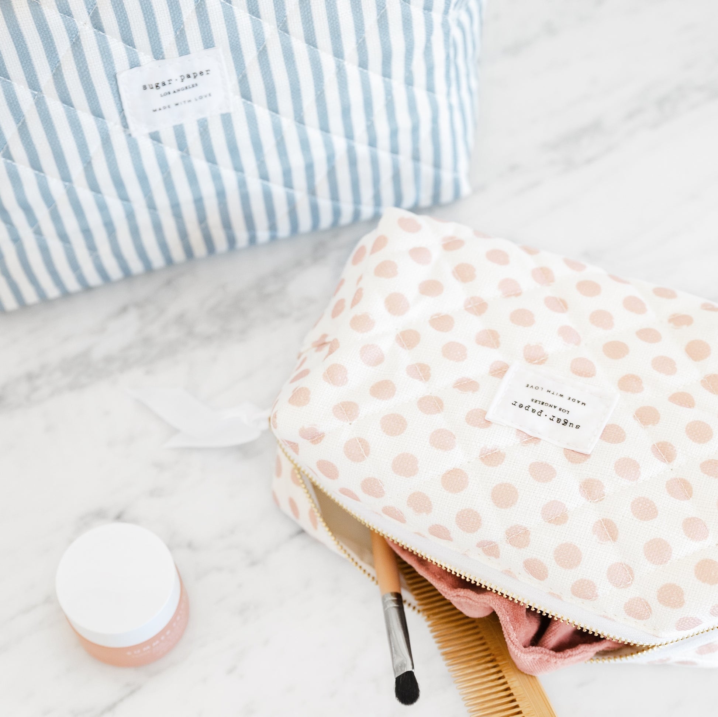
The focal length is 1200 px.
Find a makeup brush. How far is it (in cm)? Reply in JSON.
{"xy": [394, 621], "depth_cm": 58.0}
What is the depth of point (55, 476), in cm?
65.5
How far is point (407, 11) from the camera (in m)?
0.639
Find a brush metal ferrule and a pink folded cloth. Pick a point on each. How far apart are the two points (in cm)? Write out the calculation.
Brush metal ferrule: pixel (397, 633), depth ≈ 57.6 cm
Pink folded cloth: pixel (516, 622), depth ≈ 57.2 cm
Difference in the image plane ≈ 5.7 cm
Depth difference = 57.6 - 57.2 = 0.4 cm
Straight-line distance = √(difference in the image plane² + depth difference²) = √(5.7² + 0.4²) = 5.7 cm
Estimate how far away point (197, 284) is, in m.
0.723
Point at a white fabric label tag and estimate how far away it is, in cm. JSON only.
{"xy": [552, 407], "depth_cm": 56.3}
